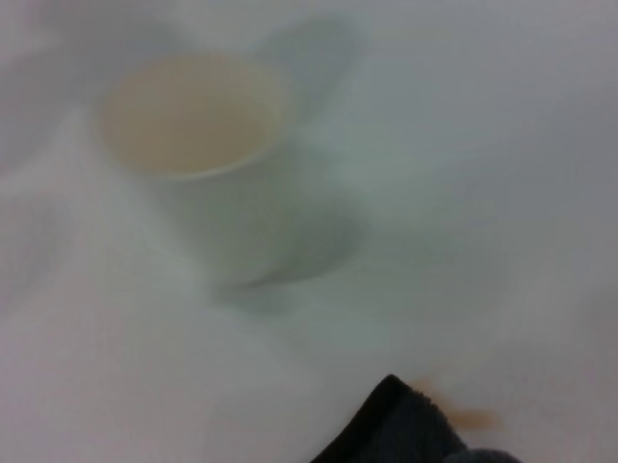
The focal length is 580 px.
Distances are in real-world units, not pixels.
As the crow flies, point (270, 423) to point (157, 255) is 10 centimetres.
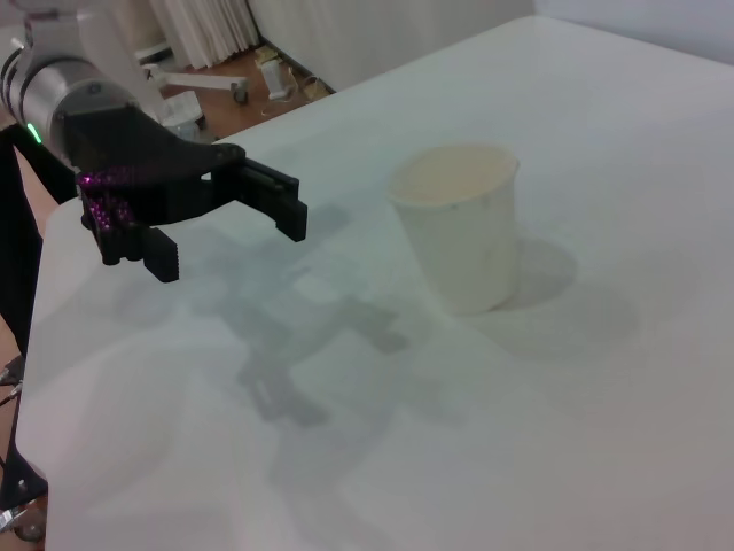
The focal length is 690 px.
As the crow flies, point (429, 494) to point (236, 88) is 375 centimetres.
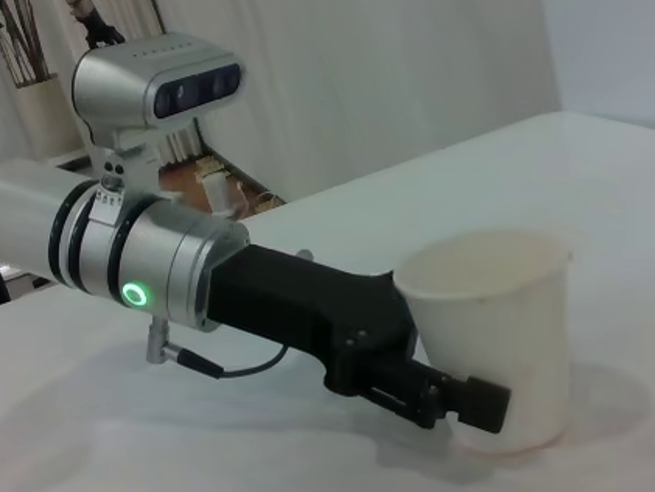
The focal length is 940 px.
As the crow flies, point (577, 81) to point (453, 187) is 18 centimetres.
